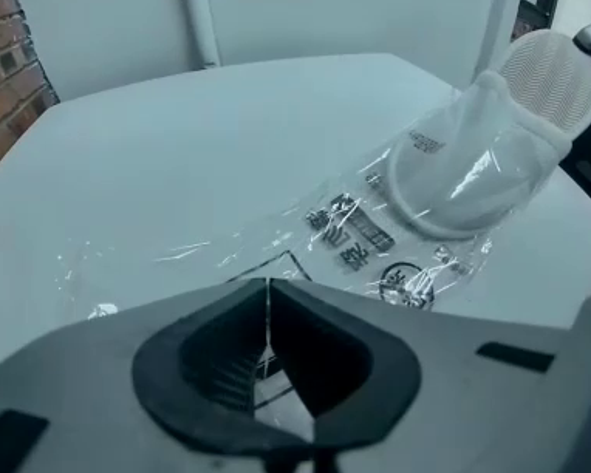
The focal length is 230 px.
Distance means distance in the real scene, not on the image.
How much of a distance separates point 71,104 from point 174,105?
0.279 metres

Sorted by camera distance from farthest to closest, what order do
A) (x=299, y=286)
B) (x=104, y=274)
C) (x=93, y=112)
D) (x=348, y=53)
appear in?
(x=348, y=53) → (x=93, y=112) → (x=104, y=274) → (x=299, y=286)

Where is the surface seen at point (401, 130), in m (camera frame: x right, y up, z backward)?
(0.130, 0.120, -0.250)

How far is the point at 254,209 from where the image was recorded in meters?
0.181

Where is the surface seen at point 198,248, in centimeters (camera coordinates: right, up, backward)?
(-6.8, -1.0, -16.0)

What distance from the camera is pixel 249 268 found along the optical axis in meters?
0.155

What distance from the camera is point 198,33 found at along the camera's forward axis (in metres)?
0.325

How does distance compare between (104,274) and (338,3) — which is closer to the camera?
(104,274)

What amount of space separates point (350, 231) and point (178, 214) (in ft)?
0.440

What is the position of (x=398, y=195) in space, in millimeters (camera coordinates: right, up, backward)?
(87, 31, -190)

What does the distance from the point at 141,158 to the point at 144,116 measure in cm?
10.8

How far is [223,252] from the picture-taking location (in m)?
0.159

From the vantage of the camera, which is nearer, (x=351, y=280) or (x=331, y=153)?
(x=351, y=280)

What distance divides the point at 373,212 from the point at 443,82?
389 millimetres

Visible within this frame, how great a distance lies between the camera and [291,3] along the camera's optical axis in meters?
0.337

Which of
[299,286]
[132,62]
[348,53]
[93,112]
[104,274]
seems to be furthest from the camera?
[348,53]

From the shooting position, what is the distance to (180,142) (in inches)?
8.86

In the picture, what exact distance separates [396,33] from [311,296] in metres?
0.695

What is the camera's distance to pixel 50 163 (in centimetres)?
19.9

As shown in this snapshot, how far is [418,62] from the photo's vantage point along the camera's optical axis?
53.3 cm

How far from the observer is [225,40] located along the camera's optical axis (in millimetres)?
370

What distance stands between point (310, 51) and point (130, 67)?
0.430m

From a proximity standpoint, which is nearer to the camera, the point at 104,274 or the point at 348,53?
the point at 104,274
